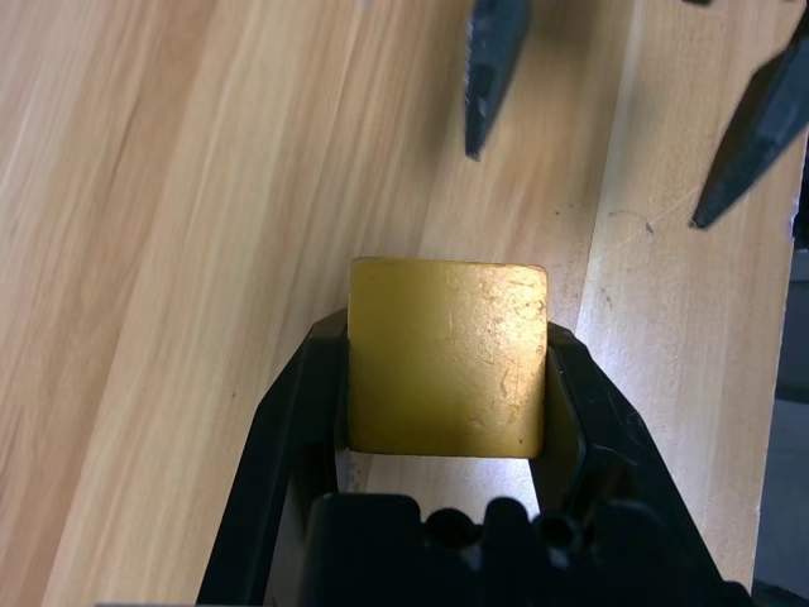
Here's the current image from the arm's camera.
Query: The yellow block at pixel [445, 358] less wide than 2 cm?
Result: Nope
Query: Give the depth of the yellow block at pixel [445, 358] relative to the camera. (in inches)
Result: Its depth is about 3.9 in.
